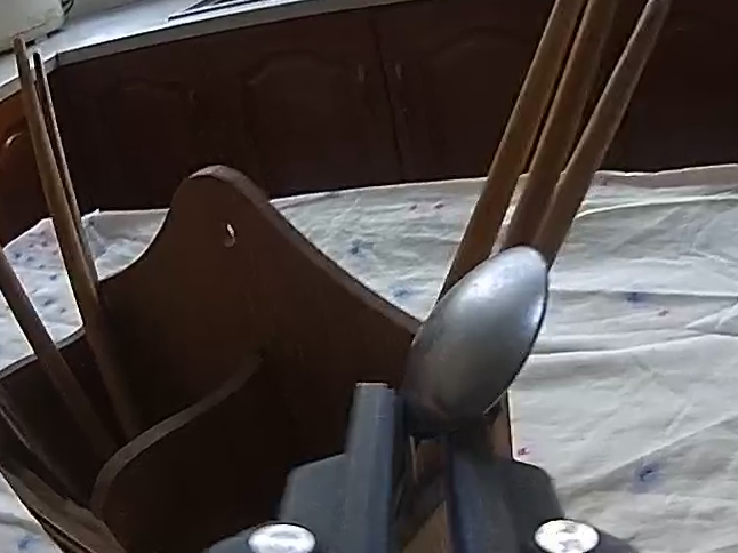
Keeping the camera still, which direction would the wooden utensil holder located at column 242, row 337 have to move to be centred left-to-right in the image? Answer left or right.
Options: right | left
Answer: right
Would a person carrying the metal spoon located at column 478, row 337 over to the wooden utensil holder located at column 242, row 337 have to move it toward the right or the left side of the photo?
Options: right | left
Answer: left
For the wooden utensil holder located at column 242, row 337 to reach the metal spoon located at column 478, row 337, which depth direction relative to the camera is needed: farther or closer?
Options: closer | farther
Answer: closer
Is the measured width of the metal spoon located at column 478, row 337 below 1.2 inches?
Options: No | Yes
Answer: Yes
